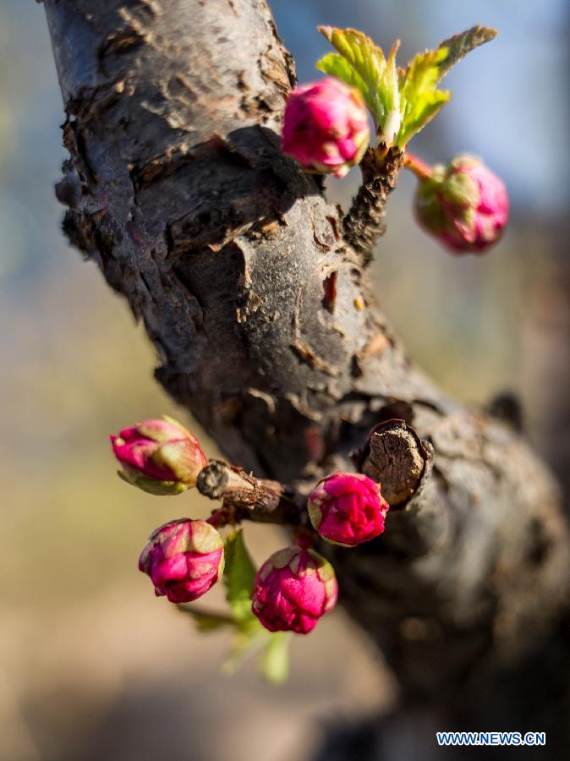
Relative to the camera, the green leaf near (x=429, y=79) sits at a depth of 4 in.
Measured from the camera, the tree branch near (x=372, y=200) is 4 in away.
